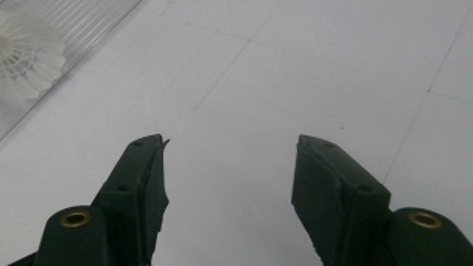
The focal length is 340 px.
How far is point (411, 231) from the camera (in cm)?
6.6
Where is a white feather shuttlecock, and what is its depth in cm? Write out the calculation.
Location: (19, 33)
Edges: (6, 97), (29, 15)
Size in pixels = sqrt((29 - 6)^2 + (97 - 15)^2) = 85 px
Physical size: about 6.9 cm
Distance = focal length * physical size / size in pixels = 340 * 6.9 / 85 = 27.6 cm
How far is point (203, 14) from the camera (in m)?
0.278
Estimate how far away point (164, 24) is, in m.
0.283
